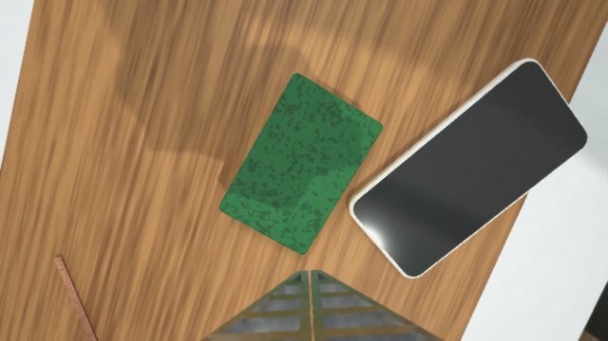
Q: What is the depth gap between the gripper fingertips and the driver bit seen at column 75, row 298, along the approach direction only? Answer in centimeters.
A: 6.7 centimeters
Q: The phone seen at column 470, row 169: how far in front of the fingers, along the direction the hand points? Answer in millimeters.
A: 64 millimeters
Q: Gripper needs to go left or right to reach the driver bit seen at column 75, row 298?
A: left
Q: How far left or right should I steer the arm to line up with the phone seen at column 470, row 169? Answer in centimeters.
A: right 10.2 centimeters
